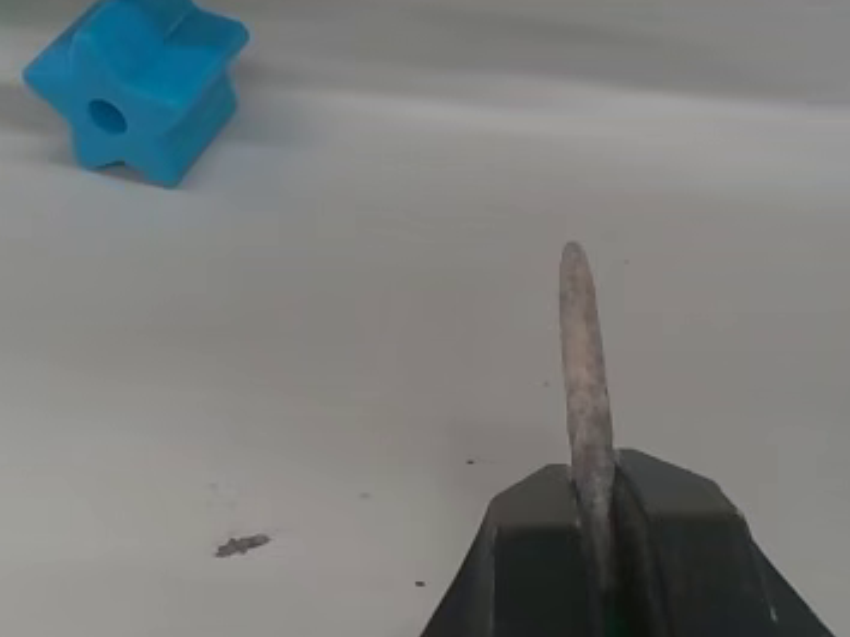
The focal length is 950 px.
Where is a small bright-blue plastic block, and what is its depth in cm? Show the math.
Location: (138, 80)
Endpoints: (77, 157), (199, 8)
Span in pixels = sqrt((199 - 77)**2 + (157 - 8)**2) = 193 px
Physical span ~ 3.7 cm
Depth = focal length * physical span / span in pixels = 950 * 3.7 / 193 = 18.2 cm
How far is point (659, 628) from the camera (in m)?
0.068
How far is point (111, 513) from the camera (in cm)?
13.6
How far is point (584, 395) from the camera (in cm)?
10.5
